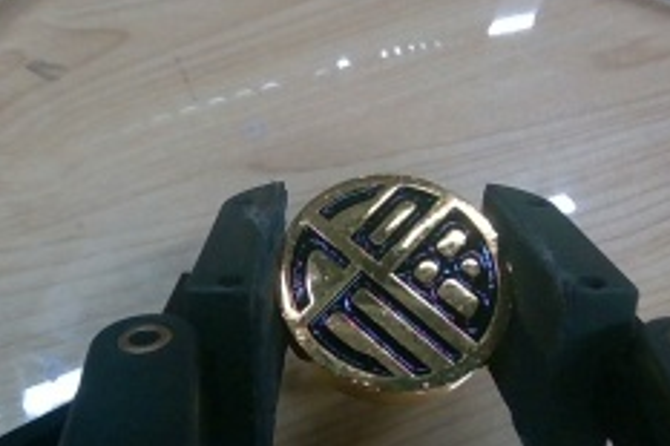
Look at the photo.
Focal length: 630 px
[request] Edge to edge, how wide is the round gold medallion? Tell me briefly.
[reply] Around 1.1 in across.
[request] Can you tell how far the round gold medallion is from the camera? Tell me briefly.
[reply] About 3.1 in from the camera.
